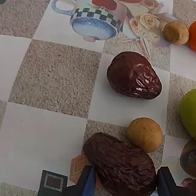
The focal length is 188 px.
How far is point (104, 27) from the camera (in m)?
0.160
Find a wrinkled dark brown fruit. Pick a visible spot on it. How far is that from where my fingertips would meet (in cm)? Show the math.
Where the fingertips would meet: pixel (123, 170), depth: about 13.1 cm
Wrinkled dark brown fruit: pixel (121, 170), depth: about 11.3 cm
Forward = object depth - fingertip depth = 11.3 - 13.1 = -1.8 cm
Right of the fingertips: about -0.1 cm
Down from the fingertips: about -0.5 cm
Total distance = sqrt(forward^2 + right^2 + down^2) = sqrt((-1.8)^2 + (-0.1)^2 + (-0.5)^2) = 1.9 cm
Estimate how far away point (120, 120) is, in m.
0.147
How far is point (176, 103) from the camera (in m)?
0.164
